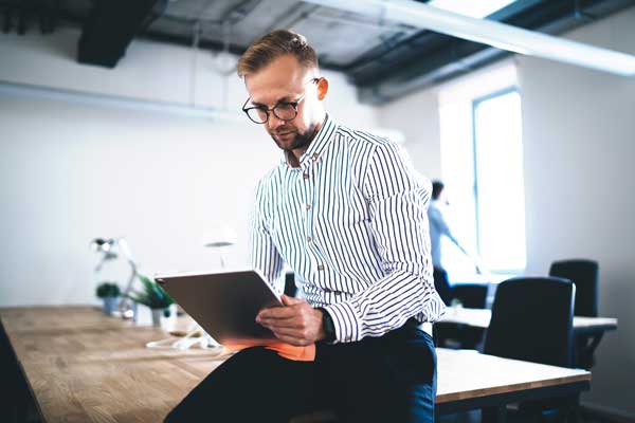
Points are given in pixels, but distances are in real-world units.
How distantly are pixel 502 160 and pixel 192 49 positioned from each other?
3.50 m

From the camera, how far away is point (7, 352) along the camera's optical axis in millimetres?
3699

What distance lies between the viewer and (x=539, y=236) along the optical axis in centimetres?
541

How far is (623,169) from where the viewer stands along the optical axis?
15.5ft

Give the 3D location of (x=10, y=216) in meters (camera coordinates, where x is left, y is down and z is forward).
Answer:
(2.91, 0.05, 5.78)

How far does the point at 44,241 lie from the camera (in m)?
5.88

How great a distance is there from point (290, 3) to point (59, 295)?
139 inches

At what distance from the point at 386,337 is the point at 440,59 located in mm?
5217

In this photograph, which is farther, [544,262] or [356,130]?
[544,262]

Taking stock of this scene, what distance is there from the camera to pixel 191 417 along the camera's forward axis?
1.19 meters

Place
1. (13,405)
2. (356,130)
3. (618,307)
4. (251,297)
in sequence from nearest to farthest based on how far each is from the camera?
(251,297) → (356,130) → (13,405) → (618,307)

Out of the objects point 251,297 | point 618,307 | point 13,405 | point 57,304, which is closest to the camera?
point 251,297

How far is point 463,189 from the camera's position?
658cm

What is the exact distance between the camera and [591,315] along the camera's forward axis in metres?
4.23

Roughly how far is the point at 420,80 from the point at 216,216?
2.64 metres

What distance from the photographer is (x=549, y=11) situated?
16.2 feet

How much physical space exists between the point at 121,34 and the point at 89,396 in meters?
4.32

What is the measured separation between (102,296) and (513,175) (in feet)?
13.0

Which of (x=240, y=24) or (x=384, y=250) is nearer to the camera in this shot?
(x=384, y=250)

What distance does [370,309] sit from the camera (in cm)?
121

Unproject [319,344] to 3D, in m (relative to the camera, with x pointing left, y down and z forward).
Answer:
(0.00, 0.28, 1.29)

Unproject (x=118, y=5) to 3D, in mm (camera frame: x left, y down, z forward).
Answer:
(1499, -1547, 4594)
